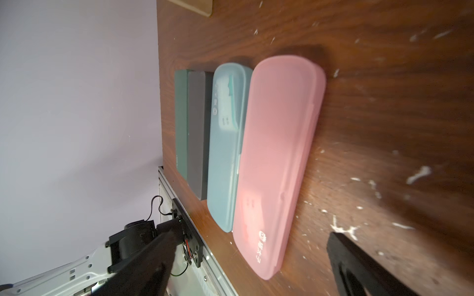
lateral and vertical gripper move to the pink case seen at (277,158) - Right 0.029 m, then up 0.010 m.
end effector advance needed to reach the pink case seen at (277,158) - 0.074 m.
